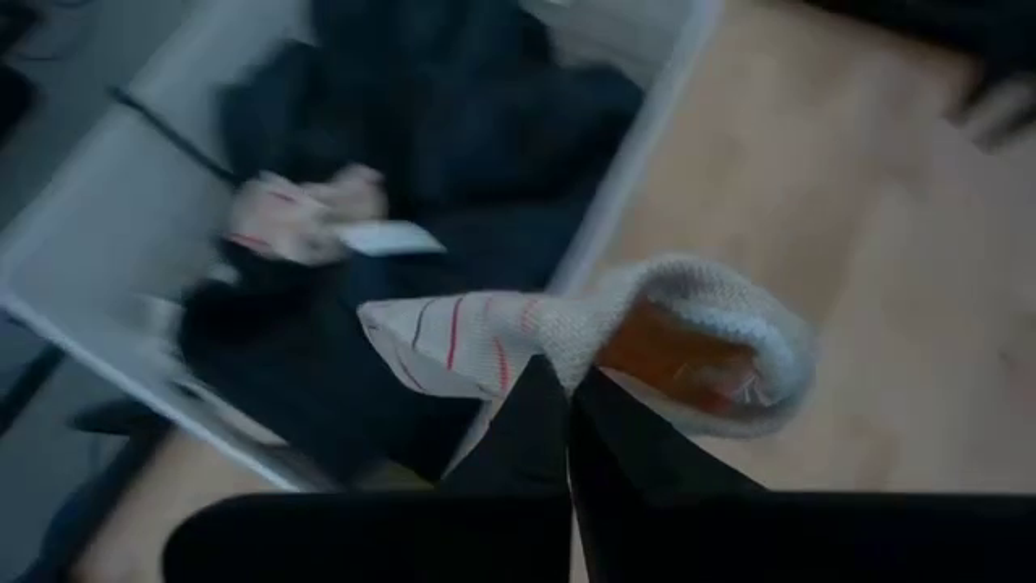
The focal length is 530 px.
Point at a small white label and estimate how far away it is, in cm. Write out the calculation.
Pixel: (376, 237)
Endpoints: (341, 240), (431, 235)
Apparent span = sqrt((431 - 341)^2 + (240 - 235)^2) = 90 px
Physical span ≈ 5.0 cm
Depth = focal length * physical span / apparent span = 530 * 5.0 / 90 = 29.4 cm
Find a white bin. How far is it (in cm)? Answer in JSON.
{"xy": [109, 240], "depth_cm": 33.5}
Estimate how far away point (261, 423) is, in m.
0.262
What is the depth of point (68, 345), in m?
0.283
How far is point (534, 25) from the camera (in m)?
0.359
